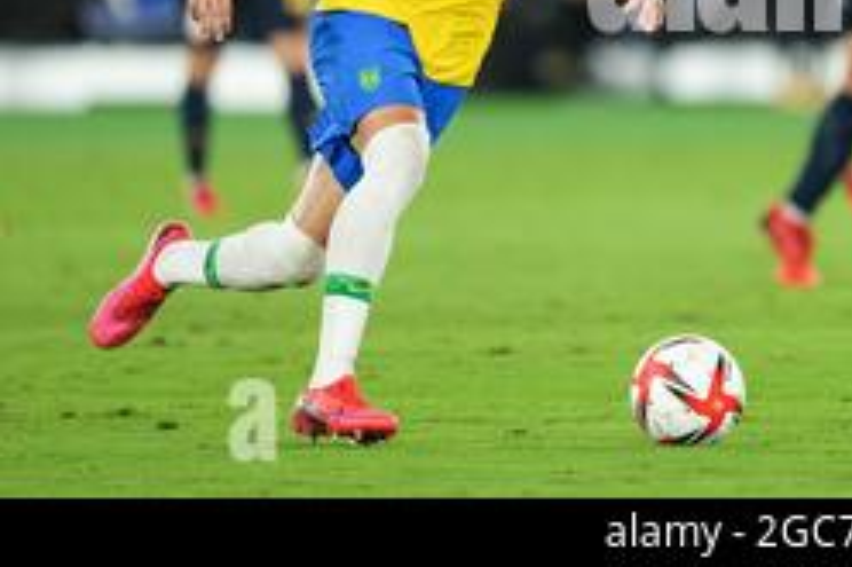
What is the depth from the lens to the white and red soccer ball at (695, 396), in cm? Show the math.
Edge pixels: (629, 392), (747, 392)
True size parallel to the image plane ≈ 30.4 cm
Size in pixels = 747 - 629 = 118 px
Focal length ≈ 6800 px
Depth = focal length * true size / size in pixels = 6800 * 30.4 / 118 = 1751.9 cm
